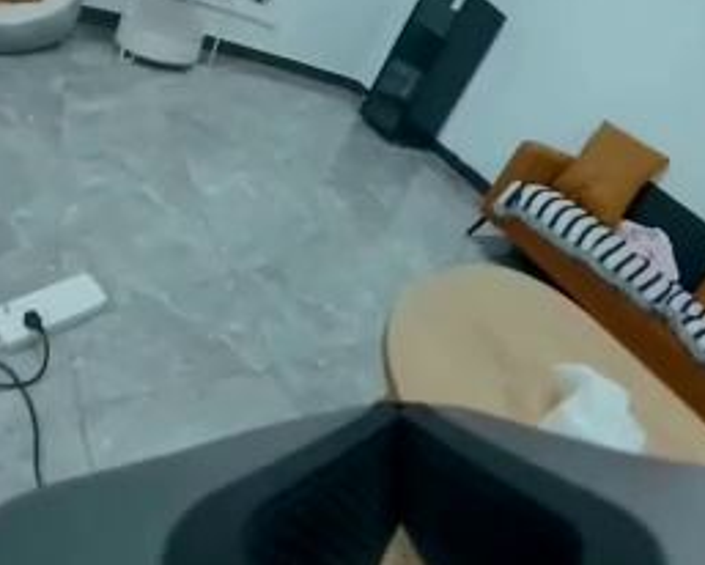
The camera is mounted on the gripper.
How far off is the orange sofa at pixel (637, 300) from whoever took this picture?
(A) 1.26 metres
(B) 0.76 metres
(A)
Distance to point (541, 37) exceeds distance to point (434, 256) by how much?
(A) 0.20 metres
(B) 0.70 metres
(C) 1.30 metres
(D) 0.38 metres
(D)
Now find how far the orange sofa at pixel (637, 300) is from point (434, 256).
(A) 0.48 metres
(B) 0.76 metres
(B)
